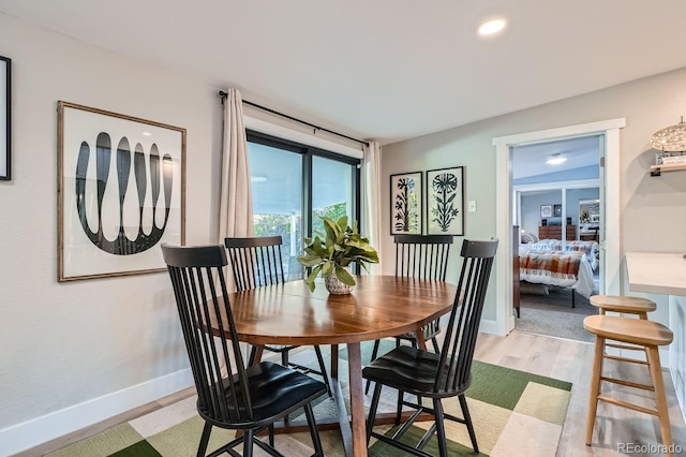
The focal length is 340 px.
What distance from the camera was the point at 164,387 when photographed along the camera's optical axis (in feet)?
7.55

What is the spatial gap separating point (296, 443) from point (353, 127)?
2.98m

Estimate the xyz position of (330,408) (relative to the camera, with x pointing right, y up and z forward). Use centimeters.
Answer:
(-8, -114, 213)

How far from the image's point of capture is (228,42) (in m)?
2.04

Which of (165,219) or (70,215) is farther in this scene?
(165,219)

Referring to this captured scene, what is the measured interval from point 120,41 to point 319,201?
7.38 ft

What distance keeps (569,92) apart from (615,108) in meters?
0.38

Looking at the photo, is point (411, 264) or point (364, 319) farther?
point (411, 264)

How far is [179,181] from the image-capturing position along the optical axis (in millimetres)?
2393

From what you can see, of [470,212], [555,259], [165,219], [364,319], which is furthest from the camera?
[555,259]

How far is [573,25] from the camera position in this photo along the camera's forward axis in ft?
6.45

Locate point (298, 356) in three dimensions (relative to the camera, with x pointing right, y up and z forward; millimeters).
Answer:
(-393, -1131, 2965)

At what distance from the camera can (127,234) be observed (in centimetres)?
214

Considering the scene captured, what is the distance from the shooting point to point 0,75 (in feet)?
5.52

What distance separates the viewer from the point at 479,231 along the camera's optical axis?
142 inches

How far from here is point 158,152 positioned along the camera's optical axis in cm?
229

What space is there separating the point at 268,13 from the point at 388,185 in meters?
2.82

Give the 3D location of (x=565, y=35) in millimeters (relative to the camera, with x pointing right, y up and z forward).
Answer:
(1367, 1183, 2064)

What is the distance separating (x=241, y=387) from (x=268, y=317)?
0.30 meters

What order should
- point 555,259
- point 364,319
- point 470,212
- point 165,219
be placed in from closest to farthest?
point 364,319 < point 165,219 < point 470,212 < point 555,259

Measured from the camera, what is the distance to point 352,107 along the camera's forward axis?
10.3 ft

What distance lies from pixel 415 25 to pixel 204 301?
184 cm

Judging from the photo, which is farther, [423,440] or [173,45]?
[173,45]
